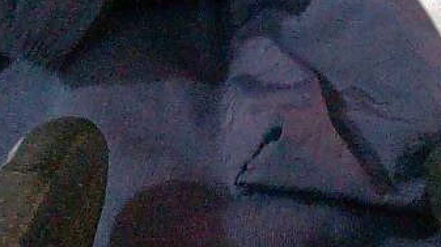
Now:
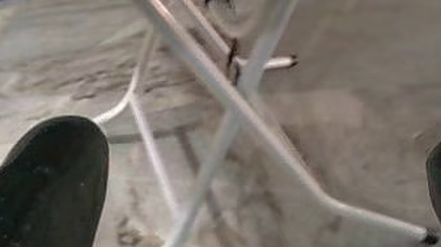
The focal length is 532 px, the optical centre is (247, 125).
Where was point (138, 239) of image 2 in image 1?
out of view
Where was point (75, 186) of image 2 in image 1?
on the gripper
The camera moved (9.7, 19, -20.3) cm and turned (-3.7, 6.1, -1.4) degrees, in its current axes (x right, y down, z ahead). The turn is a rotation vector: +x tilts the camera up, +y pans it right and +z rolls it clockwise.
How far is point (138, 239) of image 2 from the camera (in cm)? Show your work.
In image 1: out of view, so can't triangulate
Depth ~ 98.5 cm
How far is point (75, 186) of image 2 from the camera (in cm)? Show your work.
In image 1: it moves with the camera, so can't triangulate
Depth ~ 8.1 cm
